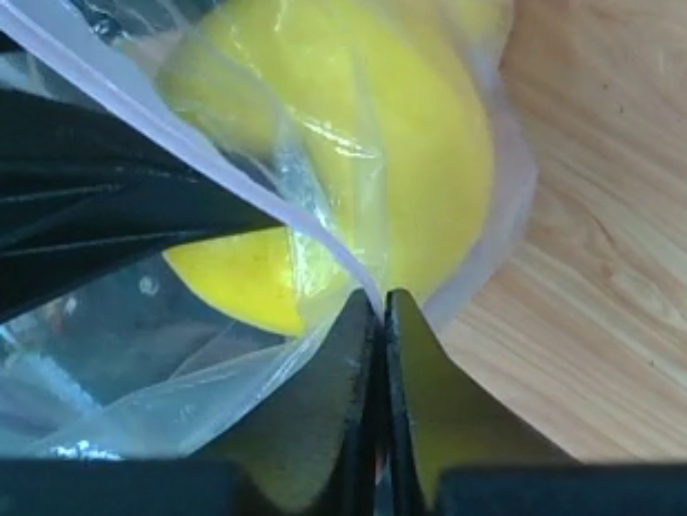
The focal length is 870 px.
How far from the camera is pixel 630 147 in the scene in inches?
14.58

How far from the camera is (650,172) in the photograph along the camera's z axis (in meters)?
0.36

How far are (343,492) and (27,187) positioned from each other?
9.7 centimetres

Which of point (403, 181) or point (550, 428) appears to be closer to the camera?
point (403, 181)

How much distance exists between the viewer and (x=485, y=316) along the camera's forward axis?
1.281ft

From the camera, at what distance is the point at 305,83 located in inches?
6.36

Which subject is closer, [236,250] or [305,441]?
[305,441]

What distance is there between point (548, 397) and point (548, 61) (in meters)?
0.15

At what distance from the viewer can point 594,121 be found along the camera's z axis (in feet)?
1.24

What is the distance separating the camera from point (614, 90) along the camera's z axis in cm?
37.6

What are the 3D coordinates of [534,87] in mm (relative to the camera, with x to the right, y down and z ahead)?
(89, -79, 391)

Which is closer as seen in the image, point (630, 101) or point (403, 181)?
point (403, 181)

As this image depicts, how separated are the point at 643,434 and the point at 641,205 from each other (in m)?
0.10

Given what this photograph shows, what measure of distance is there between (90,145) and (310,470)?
82 mm

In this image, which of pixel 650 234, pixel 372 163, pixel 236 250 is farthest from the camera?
pixel 650 234

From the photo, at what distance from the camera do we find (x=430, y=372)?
10.7 cm

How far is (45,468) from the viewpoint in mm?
35

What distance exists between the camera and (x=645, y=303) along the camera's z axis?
1.185 feet

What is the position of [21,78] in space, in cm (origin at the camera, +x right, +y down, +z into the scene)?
(-7.1, -4.0, 19.1)

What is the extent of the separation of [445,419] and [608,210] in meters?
0.30

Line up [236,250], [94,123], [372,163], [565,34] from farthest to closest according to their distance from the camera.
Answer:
[565,34]
[236,250]
[372,163]
[94,123]

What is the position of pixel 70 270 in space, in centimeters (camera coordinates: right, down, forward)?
(-5.3, 0.2, 17.1)

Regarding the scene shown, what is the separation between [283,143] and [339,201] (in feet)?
0.05
